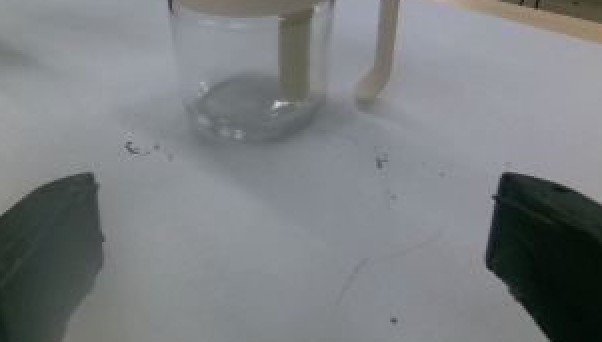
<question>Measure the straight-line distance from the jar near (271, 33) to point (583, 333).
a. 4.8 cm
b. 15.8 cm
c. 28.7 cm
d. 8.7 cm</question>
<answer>b</answer>
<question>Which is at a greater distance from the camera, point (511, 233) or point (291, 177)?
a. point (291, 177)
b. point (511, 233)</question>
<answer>a</answer>
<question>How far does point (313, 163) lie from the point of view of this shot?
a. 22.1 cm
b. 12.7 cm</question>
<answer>a</answer>
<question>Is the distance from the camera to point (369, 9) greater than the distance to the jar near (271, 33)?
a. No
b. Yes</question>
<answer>b</answer>
